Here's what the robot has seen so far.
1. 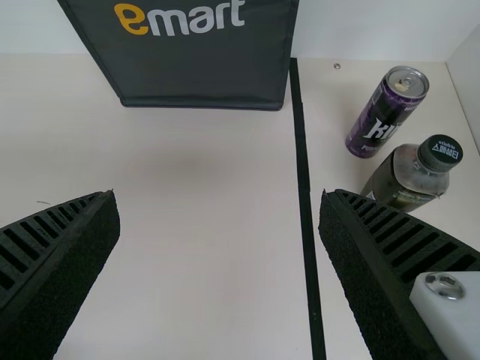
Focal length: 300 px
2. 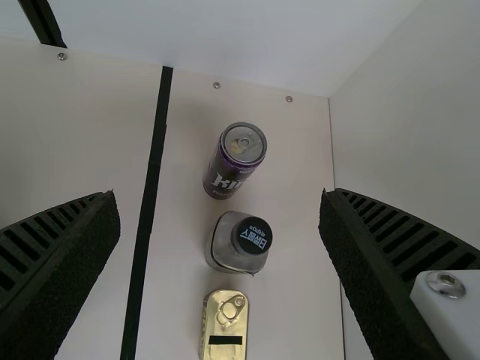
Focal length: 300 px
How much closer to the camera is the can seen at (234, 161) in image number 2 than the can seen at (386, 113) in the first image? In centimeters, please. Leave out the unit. 6.1
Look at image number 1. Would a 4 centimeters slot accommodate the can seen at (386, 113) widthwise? No.
